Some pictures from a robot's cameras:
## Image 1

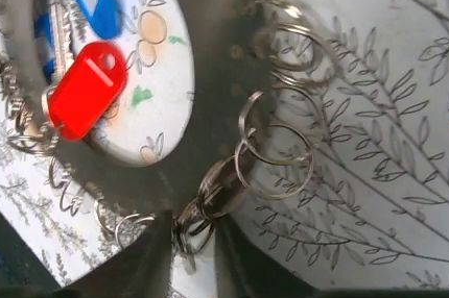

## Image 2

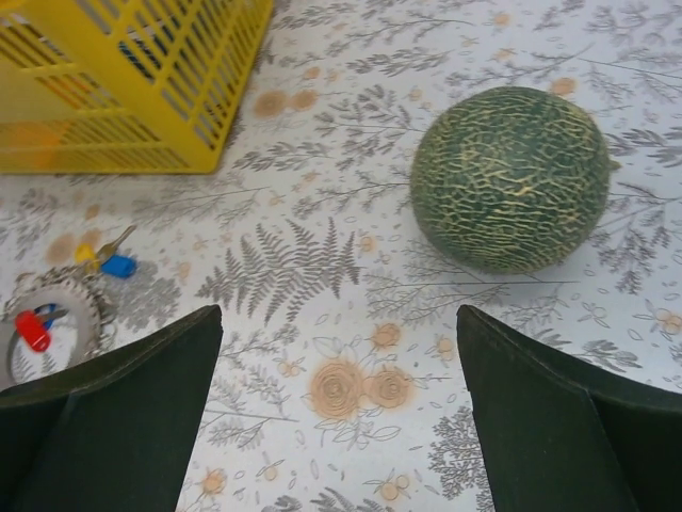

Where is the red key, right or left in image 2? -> Left
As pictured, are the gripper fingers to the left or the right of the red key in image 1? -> Right
